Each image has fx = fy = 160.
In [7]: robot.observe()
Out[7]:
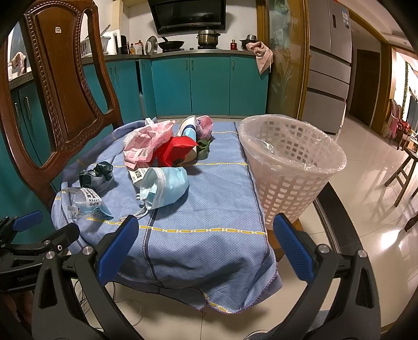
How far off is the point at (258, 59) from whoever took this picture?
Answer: Maybe 51 in.
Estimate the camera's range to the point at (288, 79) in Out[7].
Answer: Estimated at 40 in.
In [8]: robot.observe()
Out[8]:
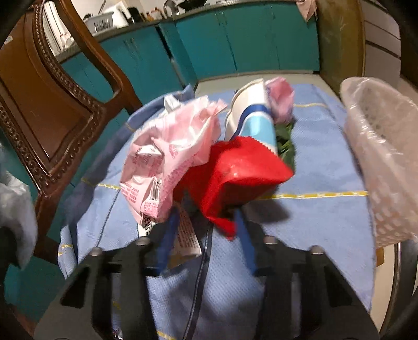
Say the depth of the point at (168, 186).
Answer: 4 in, roughly.
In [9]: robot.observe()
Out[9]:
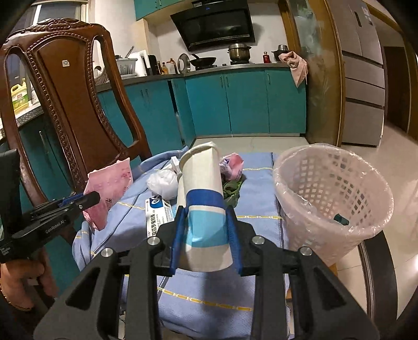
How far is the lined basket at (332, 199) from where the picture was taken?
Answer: Approximately 14 in.
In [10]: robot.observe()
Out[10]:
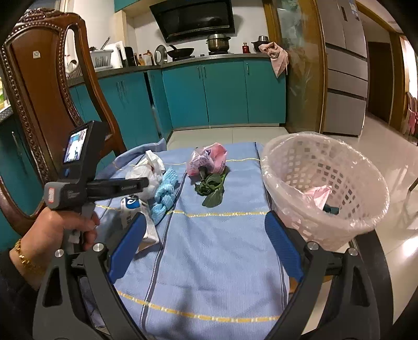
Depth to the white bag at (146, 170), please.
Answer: Depth: 11 in.
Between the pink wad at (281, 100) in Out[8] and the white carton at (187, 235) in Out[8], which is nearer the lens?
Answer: The white carton, it seems.
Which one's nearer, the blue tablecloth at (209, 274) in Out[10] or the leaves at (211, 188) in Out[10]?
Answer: That's the blue tablecloth.
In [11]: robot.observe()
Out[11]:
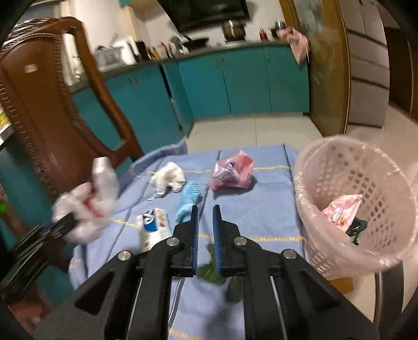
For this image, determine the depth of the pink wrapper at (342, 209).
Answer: Maybe 10 in.
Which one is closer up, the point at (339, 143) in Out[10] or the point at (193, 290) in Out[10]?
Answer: The point at (193, 290) in Out[10] is nearer.
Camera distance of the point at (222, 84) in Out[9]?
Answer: 58 in.
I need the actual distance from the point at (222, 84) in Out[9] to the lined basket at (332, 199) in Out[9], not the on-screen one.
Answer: Somewhere around 58 in.
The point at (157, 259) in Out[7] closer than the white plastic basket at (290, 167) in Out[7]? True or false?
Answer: True.
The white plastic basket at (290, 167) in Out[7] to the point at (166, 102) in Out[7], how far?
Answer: Straight line: 68 in.
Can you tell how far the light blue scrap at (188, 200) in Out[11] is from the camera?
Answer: The depth is 11 in.
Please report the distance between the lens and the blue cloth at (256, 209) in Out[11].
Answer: It's 10 in away.
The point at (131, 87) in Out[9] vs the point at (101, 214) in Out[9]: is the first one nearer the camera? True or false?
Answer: False.
